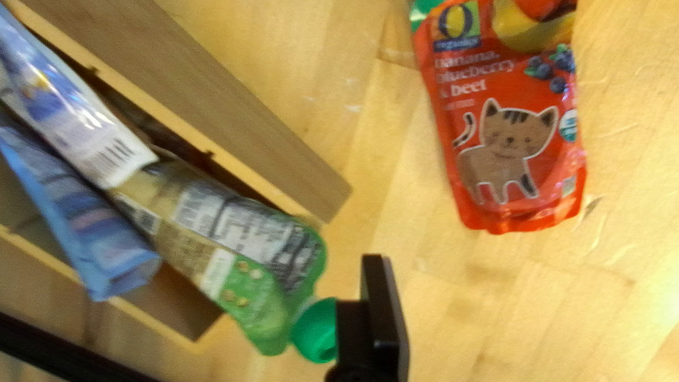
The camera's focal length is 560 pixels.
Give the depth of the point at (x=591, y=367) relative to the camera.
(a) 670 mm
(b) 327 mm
b
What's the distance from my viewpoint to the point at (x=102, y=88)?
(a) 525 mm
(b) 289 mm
b
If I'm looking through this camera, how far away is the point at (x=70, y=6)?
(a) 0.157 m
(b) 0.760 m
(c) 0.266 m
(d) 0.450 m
c
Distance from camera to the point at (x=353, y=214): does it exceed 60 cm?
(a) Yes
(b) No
b
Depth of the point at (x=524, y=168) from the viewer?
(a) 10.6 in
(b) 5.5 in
a
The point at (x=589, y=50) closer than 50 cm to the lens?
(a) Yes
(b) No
a
